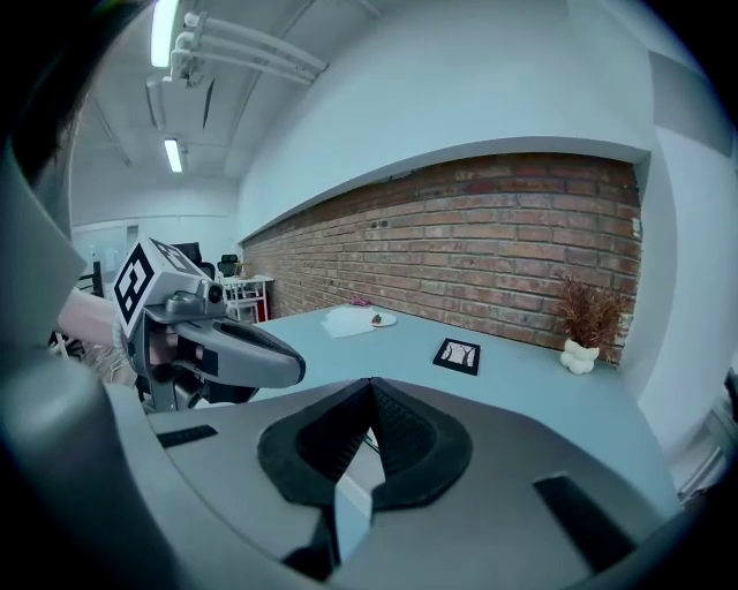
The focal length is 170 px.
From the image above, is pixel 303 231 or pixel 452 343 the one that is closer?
pixel 452 343

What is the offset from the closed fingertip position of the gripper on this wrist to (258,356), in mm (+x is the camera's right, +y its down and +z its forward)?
(-75, -7, 4)

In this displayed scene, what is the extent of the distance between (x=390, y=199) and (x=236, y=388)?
914 millimetres

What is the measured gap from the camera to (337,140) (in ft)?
2.736

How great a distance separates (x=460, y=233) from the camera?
62.0 cm

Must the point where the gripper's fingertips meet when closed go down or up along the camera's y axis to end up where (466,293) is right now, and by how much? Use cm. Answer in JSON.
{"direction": "up", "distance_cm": 5.6}

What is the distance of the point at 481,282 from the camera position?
1.943ft

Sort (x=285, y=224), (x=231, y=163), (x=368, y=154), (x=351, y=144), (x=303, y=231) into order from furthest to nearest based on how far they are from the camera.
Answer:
(x=231, y=163), (x=285, y=224), (x=303, y=231), (x=351, y=144), (x=368, y=154)

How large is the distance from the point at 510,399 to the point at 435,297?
0.496 m

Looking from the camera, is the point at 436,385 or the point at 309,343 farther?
the point at 309,343

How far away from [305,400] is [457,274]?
2.301 ft

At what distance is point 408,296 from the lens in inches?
32.06

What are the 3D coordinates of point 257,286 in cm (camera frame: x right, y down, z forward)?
(-154.5, -10.6, 211.3)

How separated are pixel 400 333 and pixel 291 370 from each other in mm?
520

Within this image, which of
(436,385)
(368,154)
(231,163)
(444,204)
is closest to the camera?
(436,385)

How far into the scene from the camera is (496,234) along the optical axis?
533 millimetres

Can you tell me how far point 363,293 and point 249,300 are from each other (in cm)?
189.2

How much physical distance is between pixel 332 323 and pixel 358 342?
0.598ft

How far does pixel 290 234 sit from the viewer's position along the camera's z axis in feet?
5.341

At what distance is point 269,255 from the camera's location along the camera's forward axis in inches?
85.64

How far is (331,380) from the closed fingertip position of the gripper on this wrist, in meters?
0.296

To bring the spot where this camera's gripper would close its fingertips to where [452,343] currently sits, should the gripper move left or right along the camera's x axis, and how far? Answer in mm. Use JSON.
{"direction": "right", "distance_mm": 258}

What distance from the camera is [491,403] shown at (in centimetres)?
27.2

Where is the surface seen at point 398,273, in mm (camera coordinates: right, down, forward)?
(129, -100, 838)

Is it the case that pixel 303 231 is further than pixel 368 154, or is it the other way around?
pixel 303 231

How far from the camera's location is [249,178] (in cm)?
243.0

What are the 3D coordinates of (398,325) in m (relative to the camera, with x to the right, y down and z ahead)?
(0.105, 0.124, 0.677)
